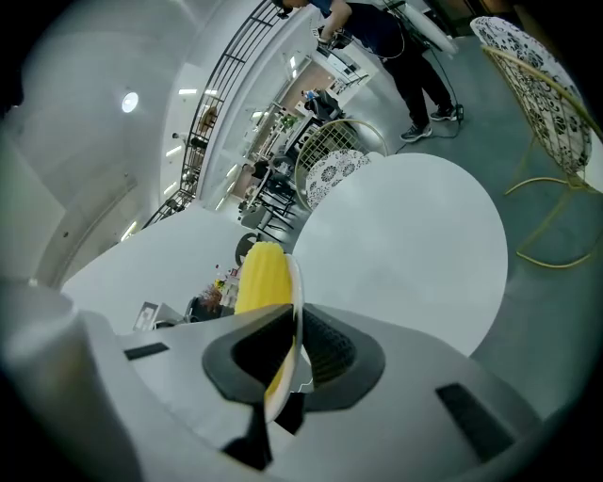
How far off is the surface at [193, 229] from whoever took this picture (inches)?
114.1in
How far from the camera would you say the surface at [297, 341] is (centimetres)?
9.9cm
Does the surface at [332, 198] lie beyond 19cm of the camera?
Yes
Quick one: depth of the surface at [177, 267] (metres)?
2.165m
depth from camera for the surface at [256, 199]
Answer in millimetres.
2770mm
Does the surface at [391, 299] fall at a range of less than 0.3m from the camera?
Yes
